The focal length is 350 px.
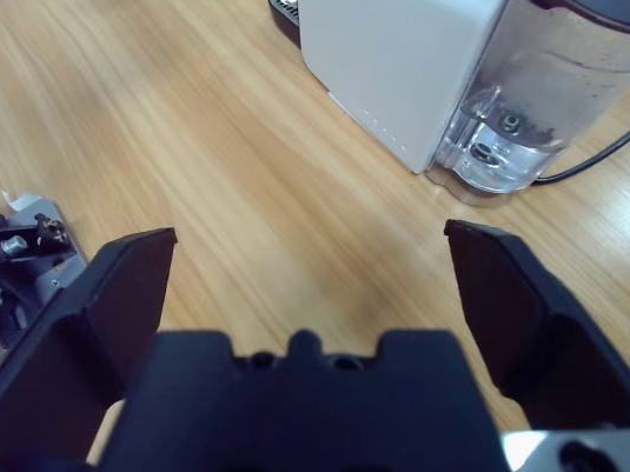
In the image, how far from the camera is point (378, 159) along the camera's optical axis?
1.055ft

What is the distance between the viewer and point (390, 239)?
11.42 inches

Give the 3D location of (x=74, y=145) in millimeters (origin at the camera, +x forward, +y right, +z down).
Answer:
(336, -234, -89)

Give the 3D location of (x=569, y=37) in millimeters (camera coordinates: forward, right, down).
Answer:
(161, 114, -89)

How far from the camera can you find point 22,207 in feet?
1.001

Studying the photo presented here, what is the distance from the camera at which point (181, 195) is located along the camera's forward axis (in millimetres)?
310

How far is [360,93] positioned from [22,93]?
36.0 centimetres

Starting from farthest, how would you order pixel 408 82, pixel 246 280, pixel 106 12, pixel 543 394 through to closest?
pixel 106 12 > pixel 246 280 > pixel 408 82 > pixel 543 394

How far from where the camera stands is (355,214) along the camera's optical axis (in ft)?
0.983

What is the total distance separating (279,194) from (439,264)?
0.146 meters

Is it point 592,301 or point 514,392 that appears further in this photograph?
point 592,301

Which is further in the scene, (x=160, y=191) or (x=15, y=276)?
(x=160, y=191)

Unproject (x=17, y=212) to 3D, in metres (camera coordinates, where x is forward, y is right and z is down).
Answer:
(0.307, -0.270, -0.022)

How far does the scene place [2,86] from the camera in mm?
371

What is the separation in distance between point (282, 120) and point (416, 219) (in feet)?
0.521

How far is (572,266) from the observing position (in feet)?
0.911

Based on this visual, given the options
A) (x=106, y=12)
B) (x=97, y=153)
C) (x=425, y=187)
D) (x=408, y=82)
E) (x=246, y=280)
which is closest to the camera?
(x=408, y=82)

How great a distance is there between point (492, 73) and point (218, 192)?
0.728ft

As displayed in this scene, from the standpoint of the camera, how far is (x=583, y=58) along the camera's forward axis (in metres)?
0.166

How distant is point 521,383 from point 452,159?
22.3 centimetres

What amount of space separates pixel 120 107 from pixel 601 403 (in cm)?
41.5

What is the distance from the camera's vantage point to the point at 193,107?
1.150 feet

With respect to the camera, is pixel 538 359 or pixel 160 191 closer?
pixel 538 359
